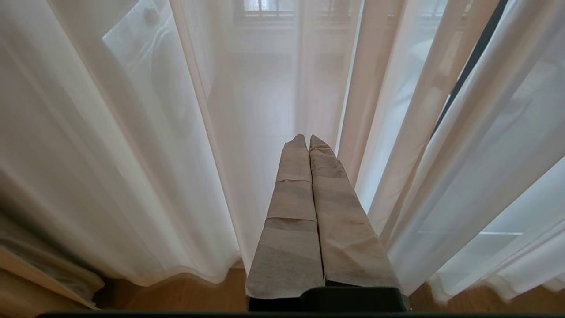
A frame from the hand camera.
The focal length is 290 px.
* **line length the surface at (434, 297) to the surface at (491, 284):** 23 cm
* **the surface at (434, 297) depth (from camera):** 112 cm
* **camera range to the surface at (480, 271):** 106 cm
